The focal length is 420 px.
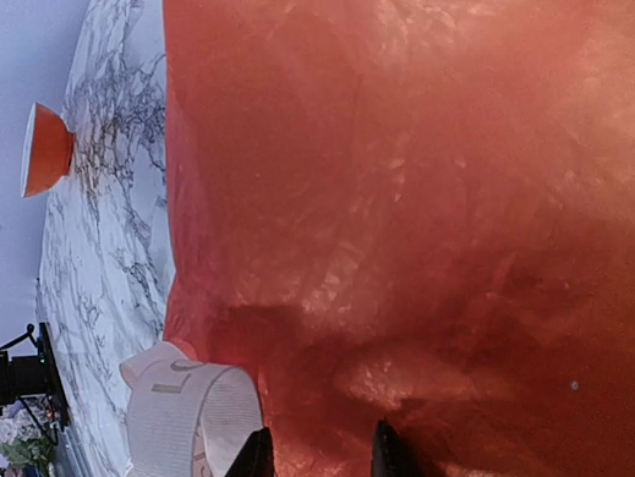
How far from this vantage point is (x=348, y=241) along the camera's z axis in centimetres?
9.8

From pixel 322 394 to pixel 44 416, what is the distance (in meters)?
0.616

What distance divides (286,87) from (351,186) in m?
0.035

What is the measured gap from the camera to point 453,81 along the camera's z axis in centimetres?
8.0

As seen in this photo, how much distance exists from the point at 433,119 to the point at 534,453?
69mm

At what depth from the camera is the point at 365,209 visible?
9.5cm

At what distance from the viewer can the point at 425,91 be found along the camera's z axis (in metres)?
0.085

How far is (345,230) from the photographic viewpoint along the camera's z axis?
0.099 m

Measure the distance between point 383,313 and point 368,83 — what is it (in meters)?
0.053

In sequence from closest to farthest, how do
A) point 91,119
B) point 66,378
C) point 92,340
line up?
1. point 92,340
2. point 91,119
3. point 66,378

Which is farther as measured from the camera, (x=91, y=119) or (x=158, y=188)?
(x=91, y=119)

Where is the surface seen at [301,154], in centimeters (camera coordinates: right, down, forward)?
(-0.4, -2.2, 10.7)

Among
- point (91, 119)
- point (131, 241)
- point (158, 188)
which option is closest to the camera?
point (158, 188)

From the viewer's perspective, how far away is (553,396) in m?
0.064

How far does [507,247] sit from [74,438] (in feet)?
1.904

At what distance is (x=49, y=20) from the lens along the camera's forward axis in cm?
51.4

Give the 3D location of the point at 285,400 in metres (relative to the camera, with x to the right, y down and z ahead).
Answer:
(-0.009, 0.044, 0.109)

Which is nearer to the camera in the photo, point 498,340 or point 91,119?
point 498,340

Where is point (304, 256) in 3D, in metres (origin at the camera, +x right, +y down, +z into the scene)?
(-0.003, 0.004, 0.107)

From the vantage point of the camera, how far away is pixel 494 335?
7.3 cm

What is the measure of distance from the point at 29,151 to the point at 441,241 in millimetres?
471

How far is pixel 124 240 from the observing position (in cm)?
27.3

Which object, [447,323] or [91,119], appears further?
[91,119]
